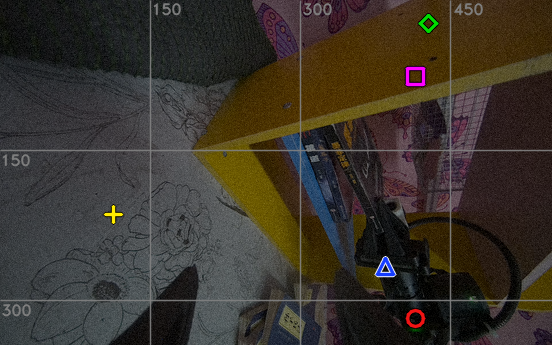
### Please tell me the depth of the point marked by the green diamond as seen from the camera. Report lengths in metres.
0.202 m

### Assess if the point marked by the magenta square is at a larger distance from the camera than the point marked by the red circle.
nope

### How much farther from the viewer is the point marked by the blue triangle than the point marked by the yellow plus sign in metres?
0.124 m

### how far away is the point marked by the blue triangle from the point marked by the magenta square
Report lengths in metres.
0.270 m

